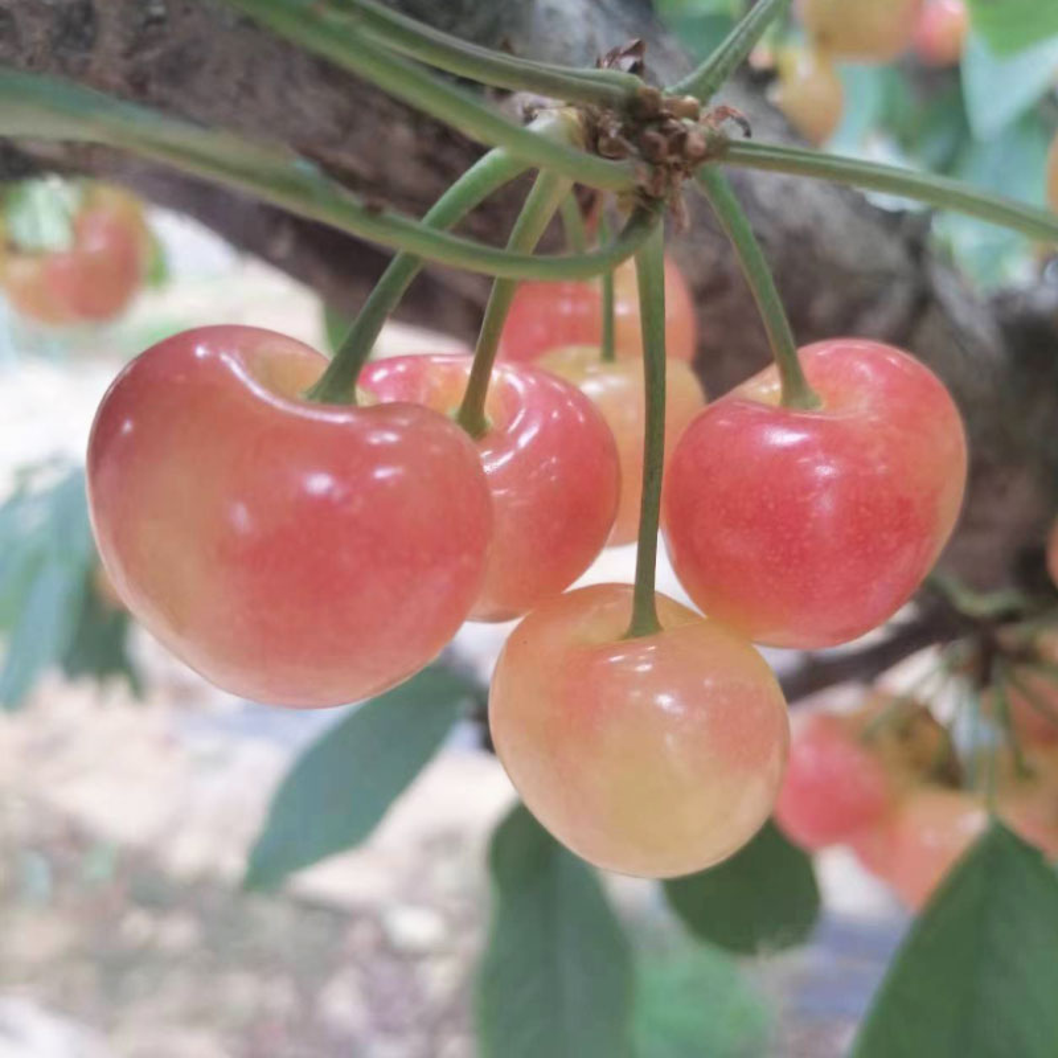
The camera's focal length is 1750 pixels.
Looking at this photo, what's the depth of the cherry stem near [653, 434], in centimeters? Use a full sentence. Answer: The cherry stem near [653, 434] sits 12.0 centimeters from the camera.
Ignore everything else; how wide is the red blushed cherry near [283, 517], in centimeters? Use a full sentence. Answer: The red blushed cherry near [283, 517] is approximately 2.5 centimeters in width.
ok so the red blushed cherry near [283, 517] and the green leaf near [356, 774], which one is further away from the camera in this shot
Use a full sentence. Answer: Of the red blushed cherry near [283, 517] and the green leaf near [356, 774], the one sitting further away is the green leaf.
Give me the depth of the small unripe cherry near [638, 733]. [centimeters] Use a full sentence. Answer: Along the camera's viewing axis, the small unripe cherry near [638, 733] is 11.8 centimeters out.
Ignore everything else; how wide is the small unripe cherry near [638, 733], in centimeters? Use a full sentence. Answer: The estimated width of the small unripe cherry near [638, 733] is 2.1 centimeters.
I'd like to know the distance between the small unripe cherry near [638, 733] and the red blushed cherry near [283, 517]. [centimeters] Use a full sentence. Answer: The red blushed cherry near [283, 517] lies at a distance from the small unripe cherry near [638, 733] of about 3.0 centimeters.
